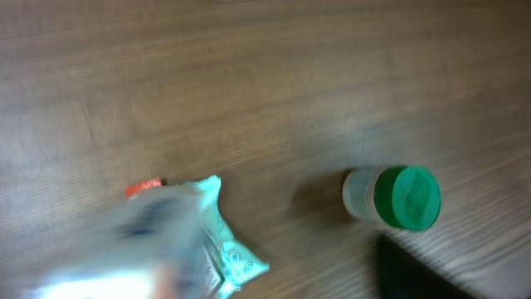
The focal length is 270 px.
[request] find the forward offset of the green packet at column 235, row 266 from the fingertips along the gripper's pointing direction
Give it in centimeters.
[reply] 10.3 cm
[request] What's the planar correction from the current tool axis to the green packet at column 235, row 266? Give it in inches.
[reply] Left 1.1 in, then down 5.1 in
